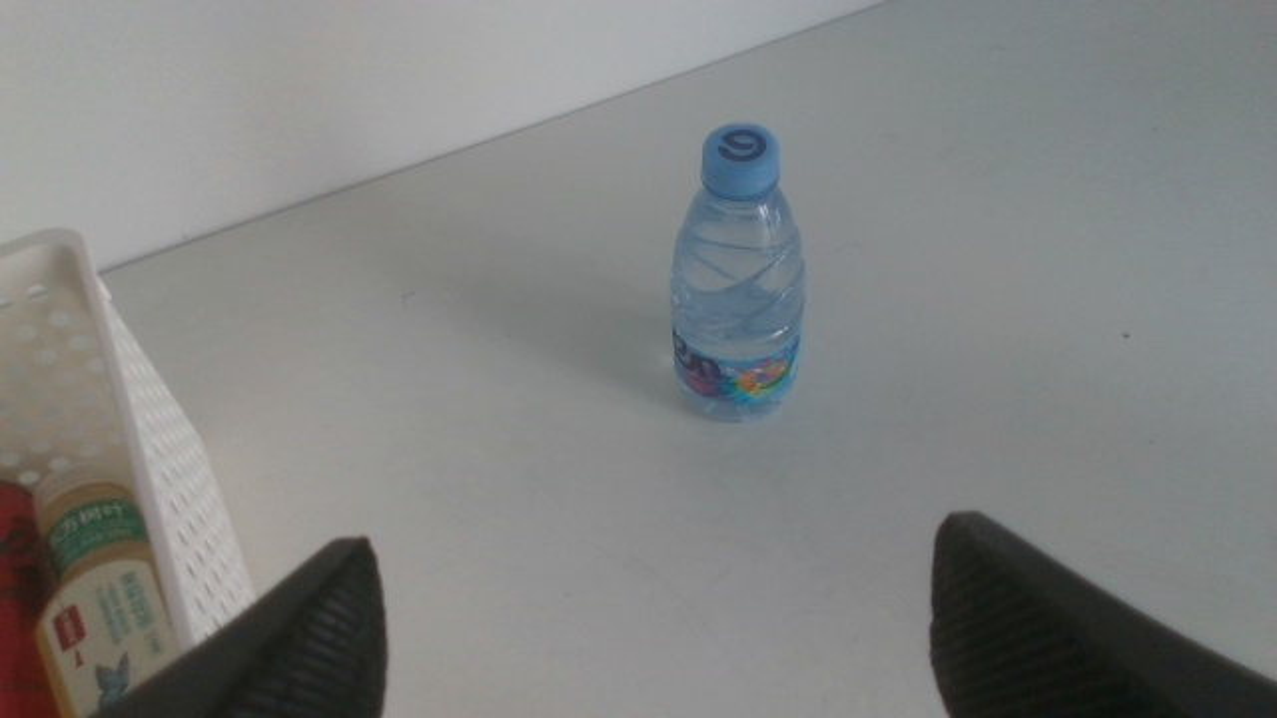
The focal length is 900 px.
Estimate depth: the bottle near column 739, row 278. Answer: approximately 39.1 centimeters
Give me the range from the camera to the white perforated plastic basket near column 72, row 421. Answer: approximately 42.6 centimeters
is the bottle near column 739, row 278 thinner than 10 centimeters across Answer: yes
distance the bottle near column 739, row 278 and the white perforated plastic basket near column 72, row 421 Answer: approximately 31.7 centimeters
